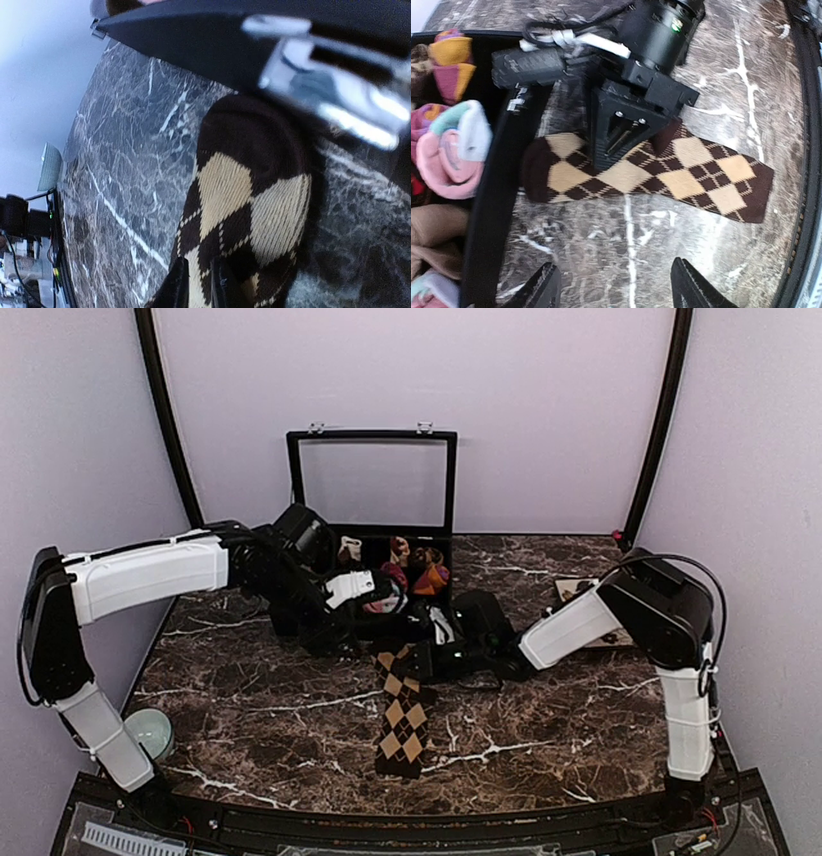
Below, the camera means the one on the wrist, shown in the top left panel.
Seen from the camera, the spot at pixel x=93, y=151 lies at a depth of 29.8 centimeters.
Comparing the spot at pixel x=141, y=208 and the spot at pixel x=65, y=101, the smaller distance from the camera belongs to the spot at pixel x=141, y=208.
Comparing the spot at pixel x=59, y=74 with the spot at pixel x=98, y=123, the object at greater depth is the spot at pixel x=59, y=74.
